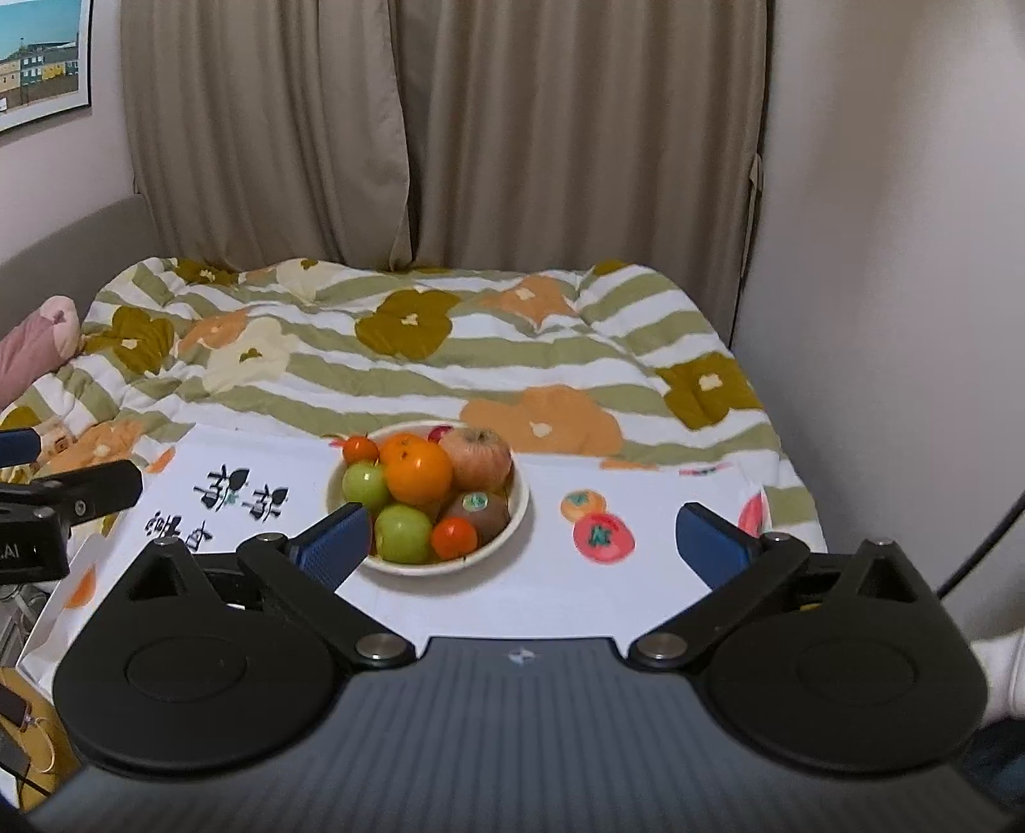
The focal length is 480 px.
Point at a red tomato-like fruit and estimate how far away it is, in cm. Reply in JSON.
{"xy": [453, 539], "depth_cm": 37.3}
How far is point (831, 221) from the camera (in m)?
0.872
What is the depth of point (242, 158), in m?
1.257
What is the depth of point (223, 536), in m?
0.408
